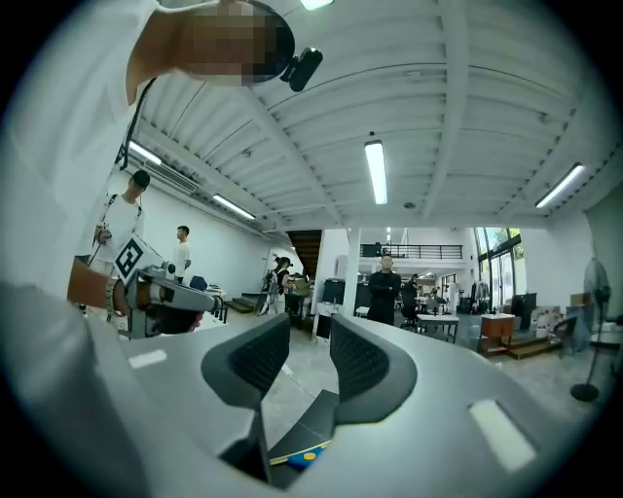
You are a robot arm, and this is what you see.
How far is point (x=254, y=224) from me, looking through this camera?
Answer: Approximately 5.202m.
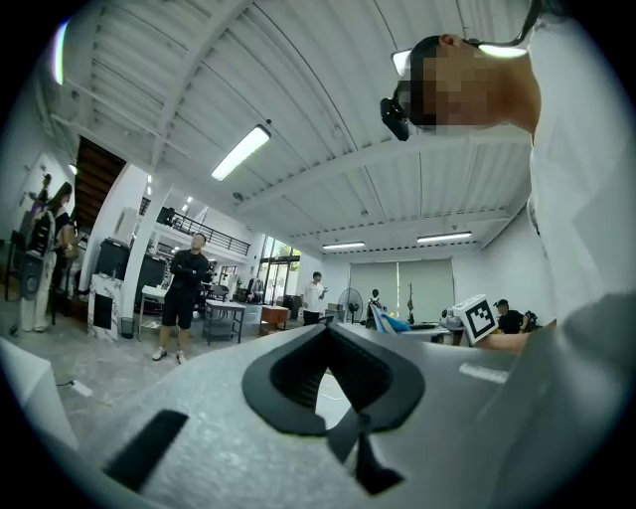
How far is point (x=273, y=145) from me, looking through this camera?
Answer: Approximately 1.678m.
